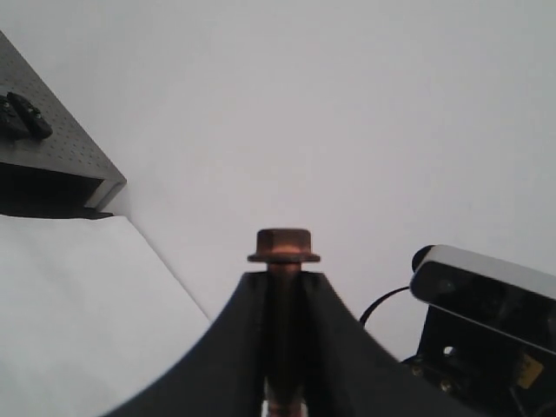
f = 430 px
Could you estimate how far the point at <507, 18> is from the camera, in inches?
Depth: 26.0in.

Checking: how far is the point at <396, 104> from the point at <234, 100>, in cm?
My estimate is 28.3cm.

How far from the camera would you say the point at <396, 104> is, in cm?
70.0cm from the camera.

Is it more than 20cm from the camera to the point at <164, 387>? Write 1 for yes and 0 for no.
0

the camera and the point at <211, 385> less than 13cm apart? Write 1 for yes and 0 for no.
1

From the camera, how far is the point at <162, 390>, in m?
0.065m, roughly.

